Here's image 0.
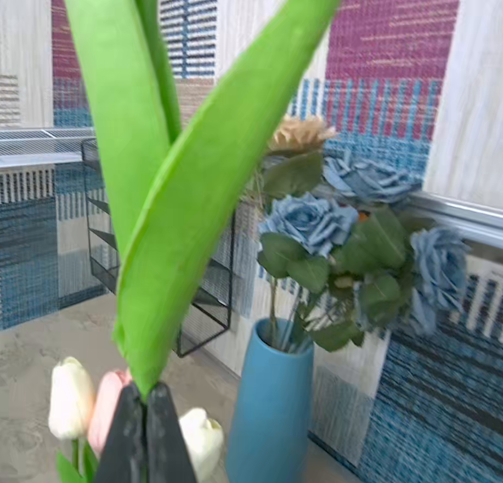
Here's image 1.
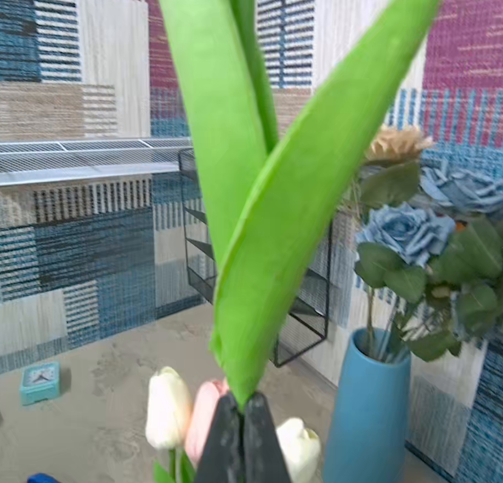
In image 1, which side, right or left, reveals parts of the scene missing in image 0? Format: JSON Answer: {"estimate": "left"}
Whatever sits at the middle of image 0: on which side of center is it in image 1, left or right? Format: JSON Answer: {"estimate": "right"}
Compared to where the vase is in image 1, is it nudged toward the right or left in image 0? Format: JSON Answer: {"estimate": "left"}
